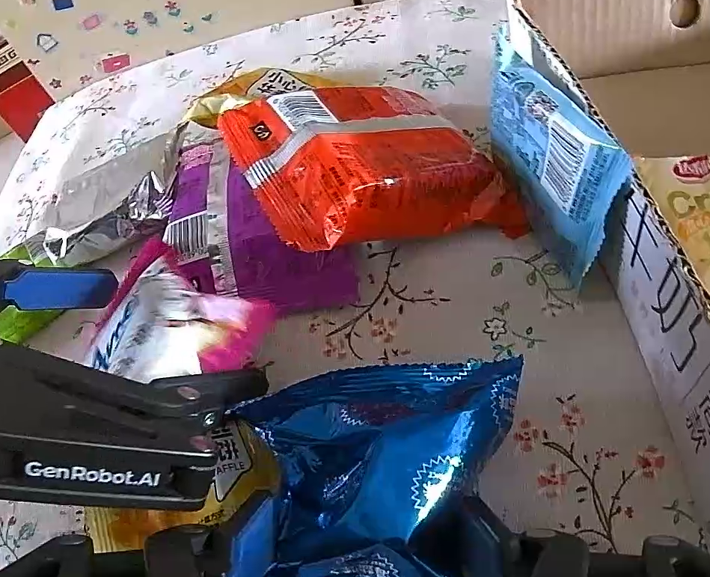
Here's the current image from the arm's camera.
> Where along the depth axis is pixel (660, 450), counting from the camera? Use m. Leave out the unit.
0.163
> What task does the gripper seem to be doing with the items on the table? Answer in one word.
Sorting
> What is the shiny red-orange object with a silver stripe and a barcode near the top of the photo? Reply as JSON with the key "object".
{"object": "snack packet"}
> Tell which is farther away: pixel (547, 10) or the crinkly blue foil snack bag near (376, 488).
pixel (547, 10)
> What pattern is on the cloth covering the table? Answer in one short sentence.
It has a pattern of small flowers on thin, leafy branches.
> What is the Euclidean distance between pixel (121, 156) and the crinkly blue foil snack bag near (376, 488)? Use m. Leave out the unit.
0.230
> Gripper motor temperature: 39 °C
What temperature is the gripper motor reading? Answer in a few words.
39 °C
